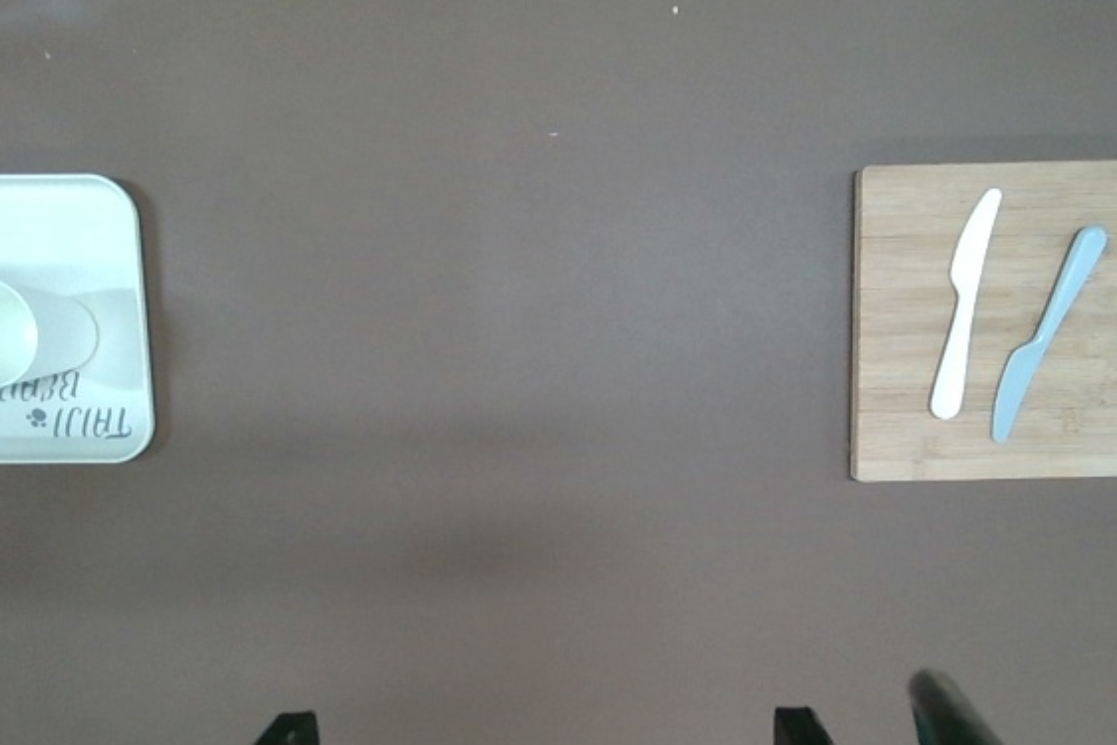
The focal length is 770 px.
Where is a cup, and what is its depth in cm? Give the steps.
Position in the image: (20, 332)
Edge pixels: (26, 289), (26, 378)
Apparent size = 378 - 289 = 89 px
Actual size ≈ 6.1 cm
Distance = focal length × actual size / apparent size = 770 × 6.1 / 89 = 52.8 cm
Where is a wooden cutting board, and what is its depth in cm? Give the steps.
Position in the image: (1102, 412)
Edge pixels: (1039, 163), (1039, 475)
Apparent size = 475 - 163 = 312 px
Actual size ≈ 23.6 cm
Distance = focal length × actual size / apparent size = 770 × 23.6 / 312 = 58.2 cm
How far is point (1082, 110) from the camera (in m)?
0.573
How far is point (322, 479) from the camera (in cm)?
61.2
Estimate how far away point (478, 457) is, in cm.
60.9
